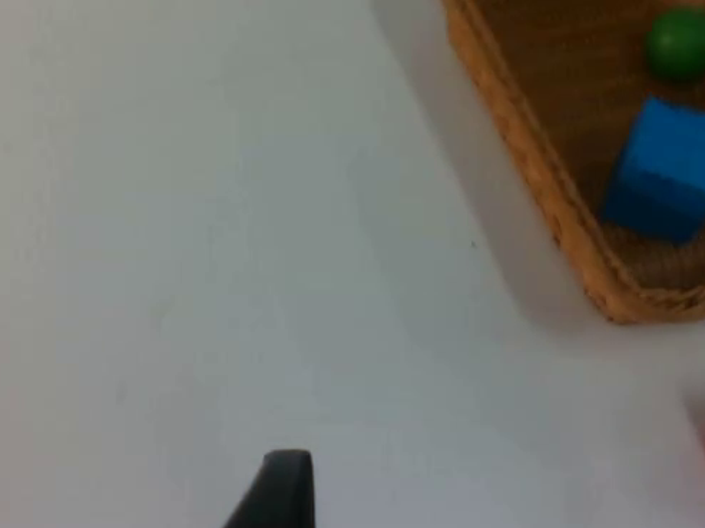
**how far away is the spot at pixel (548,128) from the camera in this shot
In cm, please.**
54.0

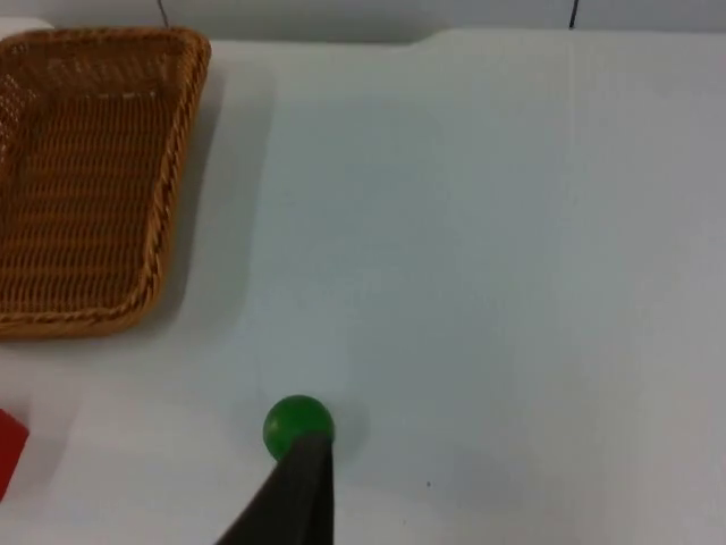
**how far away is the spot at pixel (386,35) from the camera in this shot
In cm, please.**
68.4

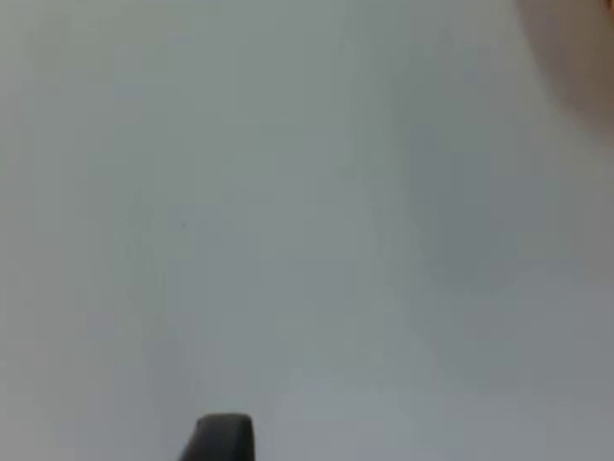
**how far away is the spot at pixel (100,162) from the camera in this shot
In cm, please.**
38.8

